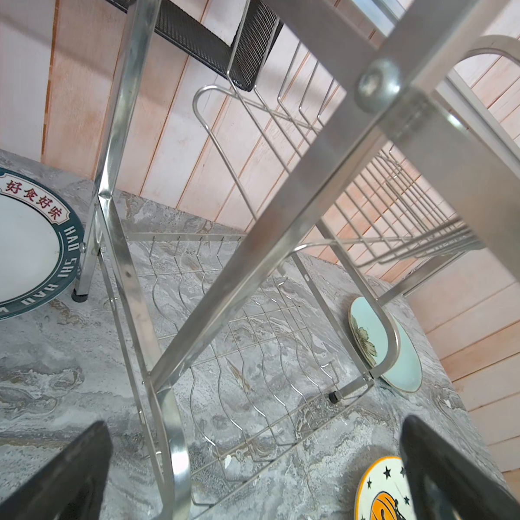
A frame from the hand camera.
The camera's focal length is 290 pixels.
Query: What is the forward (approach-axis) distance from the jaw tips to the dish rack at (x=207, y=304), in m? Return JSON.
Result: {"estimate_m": 0.042}
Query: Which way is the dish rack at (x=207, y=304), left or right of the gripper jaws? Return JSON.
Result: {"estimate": "left"}
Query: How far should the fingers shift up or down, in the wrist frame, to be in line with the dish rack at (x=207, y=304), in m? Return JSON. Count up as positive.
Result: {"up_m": 0.018}
